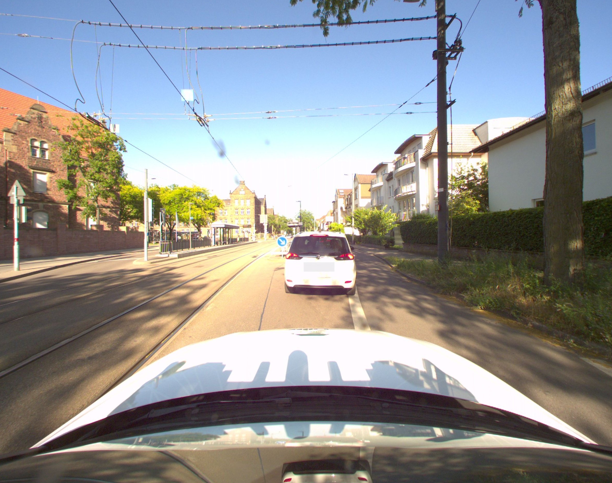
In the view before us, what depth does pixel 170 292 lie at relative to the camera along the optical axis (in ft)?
22.8

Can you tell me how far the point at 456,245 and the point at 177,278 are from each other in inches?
514

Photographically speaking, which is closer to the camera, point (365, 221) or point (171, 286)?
point (171, 286)

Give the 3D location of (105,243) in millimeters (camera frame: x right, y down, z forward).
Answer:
(-20827, 193, 26099)

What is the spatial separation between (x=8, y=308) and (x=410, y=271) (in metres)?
11.5

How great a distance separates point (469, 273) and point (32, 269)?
17.8 metres

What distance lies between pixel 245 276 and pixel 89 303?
14.6 feet

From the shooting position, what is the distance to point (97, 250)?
24.7 m

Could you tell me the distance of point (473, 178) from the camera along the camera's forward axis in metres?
18.7

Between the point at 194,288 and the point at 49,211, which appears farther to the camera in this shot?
the point at 49,211

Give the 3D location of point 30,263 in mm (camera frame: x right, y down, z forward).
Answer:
(-15708, 1224, 14282)

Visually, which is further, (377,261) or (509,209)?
(377,261)

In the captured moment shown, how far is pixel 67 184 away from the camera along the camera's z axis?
29525mm

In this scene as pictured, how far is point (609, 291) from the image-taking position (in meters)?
4.17

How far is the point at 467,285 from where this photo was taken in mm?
5838

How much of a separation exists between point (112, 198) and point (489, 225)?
39.0 meters

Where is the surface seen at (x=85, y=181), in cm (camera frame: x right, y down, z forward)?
(-3080, -833, 3472)

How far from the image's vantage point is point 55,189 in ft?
103

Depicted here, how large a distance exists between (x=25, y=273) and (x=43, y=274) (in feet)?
1.76

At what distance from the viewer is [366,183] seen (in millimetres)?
49384

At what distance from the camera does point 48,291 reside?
7575 mm

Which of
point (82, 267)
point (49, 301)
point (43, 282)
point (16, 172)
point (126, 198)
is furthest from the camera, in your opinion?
point (126, 198)

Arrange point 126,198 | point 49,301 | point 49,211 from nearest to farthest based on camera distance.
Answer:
point 49,301
point 49,211
point 126,198
